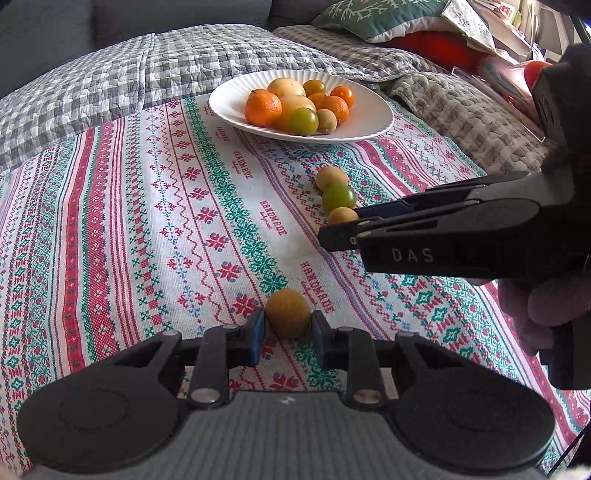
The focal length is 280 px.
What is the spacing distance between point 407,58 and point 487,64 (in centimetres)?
25.2

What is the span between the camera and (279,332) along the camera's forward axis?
15.2cm

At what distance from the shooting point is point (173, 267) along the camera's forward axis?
0.18 metres

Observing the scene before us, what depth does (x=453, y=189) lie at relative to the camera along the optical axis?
6.02 inches

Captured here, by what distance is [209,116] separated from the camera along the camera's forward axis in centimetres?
31.3

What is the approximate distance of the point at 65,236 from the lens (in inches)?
7.30

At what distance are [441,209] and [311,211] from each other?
4.95 inches

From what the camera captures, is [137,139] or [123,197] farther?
[137,139]

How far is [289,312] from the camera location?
0.15 meters

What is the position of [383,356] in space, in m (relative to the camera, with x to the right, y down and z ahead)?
(0.036, 0.039, 0.094)

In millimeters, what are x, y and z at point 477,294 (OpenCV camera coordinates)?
(152, 33, 180)

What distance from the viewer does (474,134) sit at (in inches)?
12.33

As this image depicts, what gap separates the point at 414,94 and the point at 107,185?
1.520ft

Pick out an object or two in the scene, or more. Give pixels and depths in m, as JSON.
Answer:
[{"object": "small round brown fruit", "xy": [288, 313], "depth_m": 0.146}, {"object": "striped embroidered cloth", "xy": [148, 221], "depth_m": 0.198}, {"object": "grey checked quilt", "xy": [111, 92], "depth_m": 0.278}]

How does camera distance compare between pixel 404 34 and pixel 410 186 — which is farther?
pixel 404 34

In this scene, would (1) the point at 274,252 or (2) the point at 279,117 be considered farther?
(2) the point at 279,117

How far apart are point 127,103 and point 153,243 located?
258 millimetres

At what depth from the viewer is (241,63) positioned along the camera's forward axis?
0.34m
